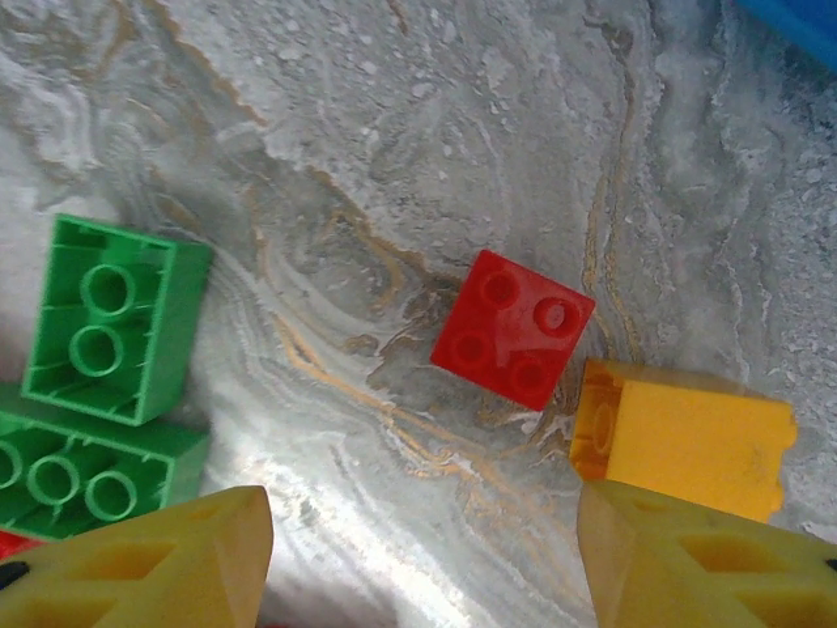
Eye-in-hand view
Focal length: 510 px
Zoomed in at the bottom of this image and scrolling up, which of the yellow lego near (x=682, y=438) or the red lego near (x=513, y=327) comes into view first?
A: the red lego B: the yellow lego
B
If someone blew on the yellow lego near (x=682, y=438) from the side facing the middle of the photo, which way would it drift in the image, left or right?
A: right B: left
A
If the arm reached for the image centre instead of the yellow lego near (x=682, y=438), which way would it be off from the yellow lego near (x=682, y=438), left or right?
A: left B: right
A
